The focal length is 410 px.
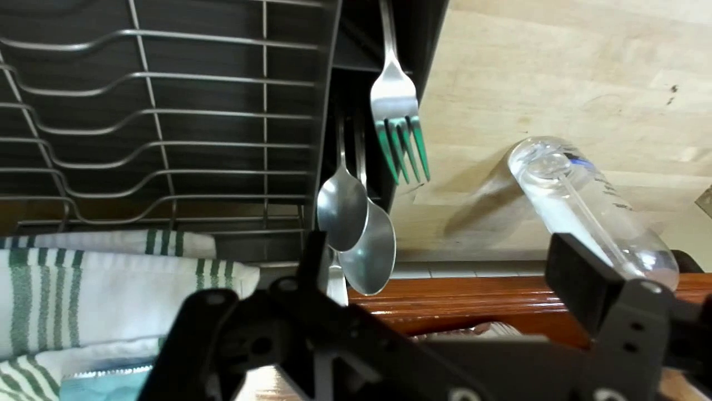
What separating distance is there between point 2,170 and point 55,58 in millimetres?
118

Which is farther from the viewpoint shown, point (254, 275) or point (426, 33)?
point (254, 275)

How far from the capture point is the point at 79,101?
0.29 meters

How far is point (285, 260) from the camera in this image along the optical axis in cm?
37.4

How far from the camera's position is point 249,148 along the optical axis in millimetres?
356

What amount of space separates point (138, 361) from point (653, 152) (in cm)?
61.3

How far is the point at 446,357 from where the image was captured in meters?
0.09

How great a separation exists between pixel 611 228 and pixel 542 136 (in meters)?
0.13

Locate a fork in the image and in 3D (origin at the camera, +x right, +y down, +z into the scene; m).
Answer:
(394, 98), at (0.019, -0.055, 0.217)

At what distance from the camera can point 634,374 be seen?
75 mm

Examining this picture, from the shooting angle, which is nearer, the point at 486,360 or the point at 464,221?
the point at 486,360

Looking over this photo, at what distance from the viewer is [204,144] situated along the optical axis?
0.34 meters

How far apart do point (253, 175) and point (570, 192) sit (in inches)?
13.32

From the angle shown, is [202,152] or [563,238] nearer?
[563,238]

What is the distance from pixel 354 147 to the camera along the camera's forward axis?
0.29 metres

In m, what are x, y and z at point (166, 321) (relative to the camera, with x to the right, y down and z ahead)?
(-0.156, 0.097, 0.333)

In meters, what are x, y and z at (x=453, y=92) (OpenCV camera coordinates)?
(0.096, -0.110, 0.410)

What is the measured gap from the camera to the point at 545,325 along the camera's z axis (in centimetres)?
44.8
